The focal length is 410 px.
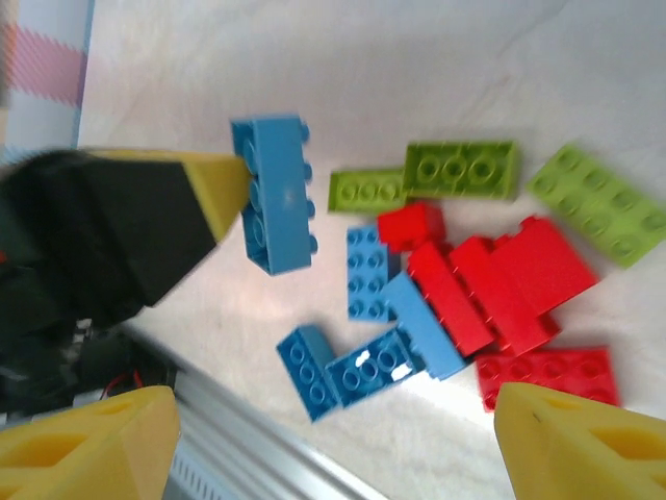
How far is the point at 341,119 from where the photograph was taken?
0.31 metres

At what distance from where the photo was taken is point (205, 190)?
0.15m

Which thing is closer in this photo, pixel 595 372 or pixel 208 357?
pixel 595 372

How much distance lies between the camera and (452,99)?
258 mm

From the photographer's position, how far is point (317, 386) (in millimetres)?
295

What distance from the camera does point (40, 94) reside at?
24.60 inches

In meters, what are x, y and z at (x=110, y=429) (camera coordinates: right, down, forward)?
(-0.037, 0.030, 0.069)

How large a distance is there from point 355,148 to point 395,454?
0.713ft

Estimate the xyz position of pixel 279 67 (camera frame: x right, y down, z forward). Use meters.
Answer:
(-0.043, -0.161, 0.356)

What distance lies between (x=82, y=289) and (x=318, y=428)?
8.89 inches

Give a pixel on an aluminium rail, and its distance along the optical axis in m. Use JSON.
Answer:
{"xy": [239, 438], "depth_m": 0.373}

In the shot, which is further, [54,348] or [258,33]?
[258,33]

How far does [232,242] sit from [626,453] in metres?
0.35

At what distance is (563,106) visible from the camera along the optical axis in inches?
8.64

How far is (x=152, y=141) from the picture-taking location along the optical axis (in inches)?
19.16

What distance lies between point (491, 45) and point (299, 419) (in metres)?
0.30

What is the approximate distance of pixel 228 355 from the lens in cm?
38.7

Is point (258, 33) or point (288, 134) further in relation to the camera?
point (258, 33)
